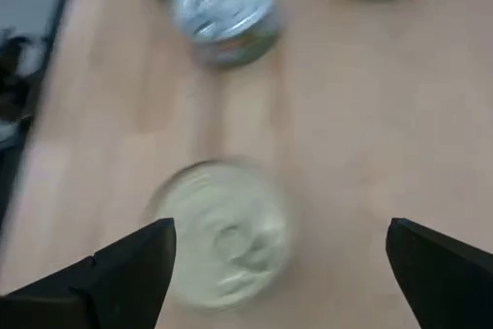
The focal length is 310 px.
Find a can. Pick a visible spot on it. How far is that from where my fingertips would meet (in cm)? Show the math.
Where the fingertips would meet: at (280, 228), depth ≈ 10.9 cm
Can: at (230, 27), depth ≈ 23.0 cm
Forward = object depth - fingertip depth = 23.0 - 10.9 = 12.1 cm
Right of the fingertips ≈ -2.5 cm
Down from the fingertips ≈ -12.8 cm
Total distance = √(forward² + right² + down²) = √(12.1² + (-2.5)² + (-12.8)²) = 17.8 cm
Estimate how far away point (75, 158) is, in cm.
25.9
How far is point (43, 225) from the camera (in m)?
0.244
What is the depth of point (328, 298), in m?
0.183
